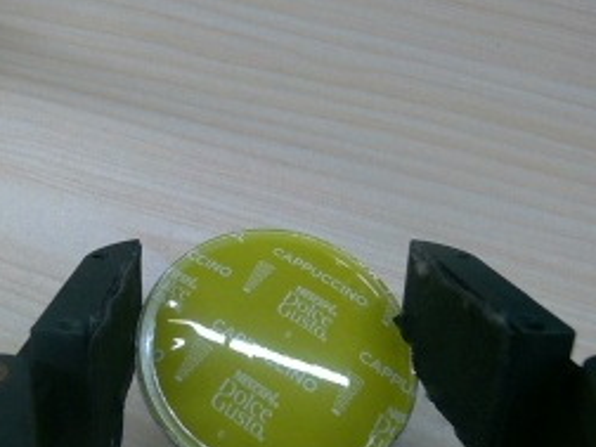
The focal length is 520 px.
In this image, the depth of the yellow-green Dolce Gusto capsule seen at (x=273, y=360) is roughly 3.2 in.
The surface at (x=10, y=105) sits 6.7 in from the camera.
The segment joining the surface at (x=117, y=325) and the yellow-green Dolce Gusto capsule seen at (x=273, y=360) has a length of 1.0 in.
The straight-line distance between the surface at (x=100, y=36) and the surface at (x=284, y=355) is 6.6 in.
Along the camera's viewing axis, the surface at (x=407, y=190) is 6.9 in out.
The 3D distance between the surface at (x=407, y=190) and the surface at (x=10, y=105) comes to 5.5 in.
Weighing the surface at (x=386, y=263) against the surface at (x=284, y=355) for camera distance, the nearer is the surface at (x=284, y=355).
